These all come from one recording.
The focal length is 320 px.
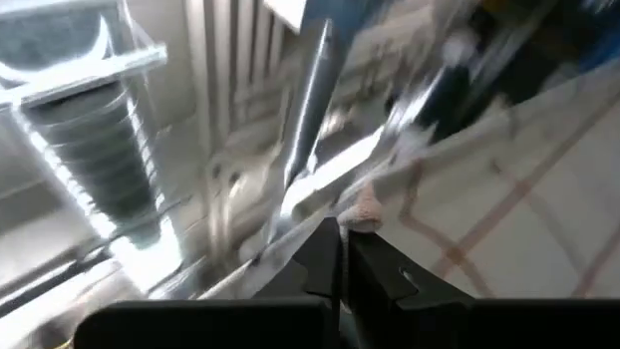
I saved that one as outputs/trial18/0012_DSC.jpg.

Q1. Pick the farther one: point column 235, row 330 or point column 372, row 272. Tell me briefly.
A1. Point column 372, row 272, I'd say.

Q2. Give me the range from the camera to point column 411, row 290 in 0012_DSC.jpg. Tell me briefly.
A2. It's roughly 6.0 cm from the lens.

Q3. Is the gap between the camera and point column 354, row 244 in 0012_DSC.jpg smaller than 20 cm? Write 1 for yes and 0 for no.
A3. 1

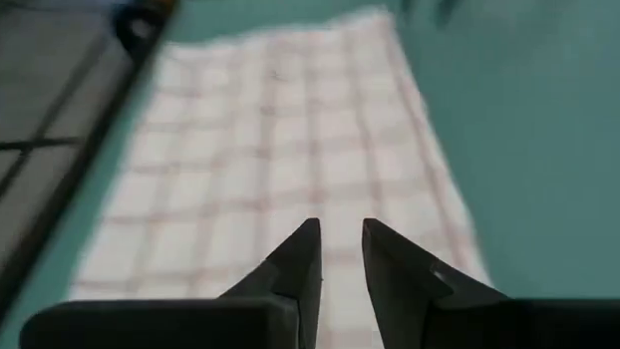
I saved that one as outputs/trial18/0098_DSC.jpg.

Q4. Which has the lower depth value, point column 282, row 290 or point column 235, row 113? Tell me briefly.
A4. Point column 282, row 290 sits closer.

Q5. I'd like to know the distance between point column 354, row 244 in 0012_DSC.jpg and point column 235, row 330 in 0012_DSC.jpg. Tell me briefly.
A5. Roughly 5.3 cm in a straight line.

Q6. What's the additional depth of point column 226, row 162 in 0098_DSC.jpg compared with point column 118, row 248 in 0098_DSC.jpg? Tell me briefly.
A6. 5.8 cm behind.

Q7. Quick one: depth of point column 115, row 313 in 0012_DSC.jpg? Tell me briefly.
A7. Looks like 3.5 cm.

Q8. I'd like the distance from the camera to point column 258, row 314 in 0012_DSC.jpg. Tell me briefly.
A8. Roughly 3.5 cm from the viewpoint.

